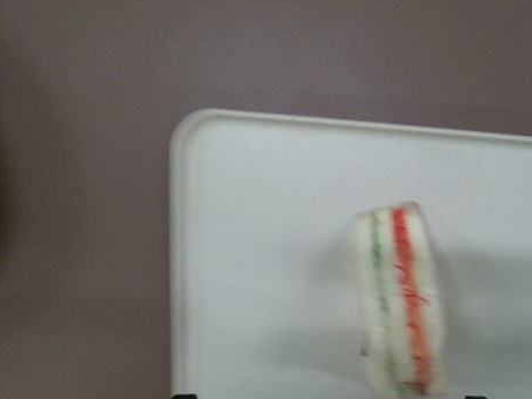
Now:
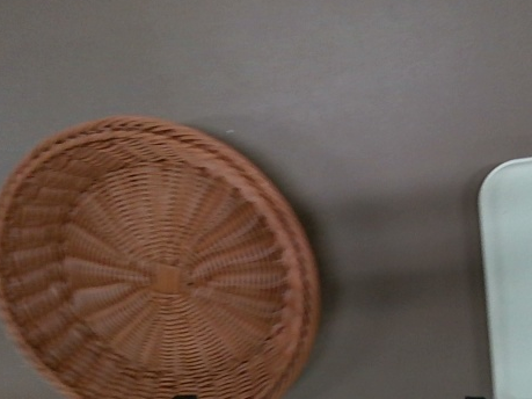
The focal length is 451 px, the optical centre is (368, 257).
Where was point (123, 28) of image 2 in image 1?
out of view
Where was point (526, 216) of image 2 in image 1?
[234, 183]
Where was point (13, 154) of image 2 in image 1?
out of view
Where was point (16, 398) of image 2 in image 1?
out of view
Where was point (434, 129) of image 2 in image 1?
[138, 54]
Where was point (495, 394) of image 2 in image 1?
[180, 392]
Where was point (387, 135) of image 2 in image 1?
[84, 48]
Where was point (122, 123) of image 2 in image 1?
out of view
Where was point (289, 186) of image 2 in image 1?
out of view
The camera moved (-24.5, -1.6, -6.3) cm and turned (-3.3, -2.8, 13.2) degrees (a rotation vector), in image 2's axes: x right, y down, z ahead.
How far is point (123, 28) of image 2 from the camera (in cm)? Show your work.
Same point in image 1: out of view, so can't triangulate
Estimated depth ≈ 38.2 cm
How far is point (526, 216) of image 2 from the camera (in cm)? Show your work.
Same point in image 1: (234, 183)
Lens distortion: small
With the camera's turn undone = (234, 183) rotated by (3.3, 2.8, -13.2) degrees = (240, 188)
Shift in x = 240 - 526 = -286 px
Pixels from centre = 240 - 368 = -128 px
Depth = (focal length * move right - pixels from centre * move ahead) / shift = (451 * (-24.5) - (-128) * (-6.3)) / (-286) = (-11049.5 - 806.4) / (-286) = -11855.9 / (-286) = 41.5 cm
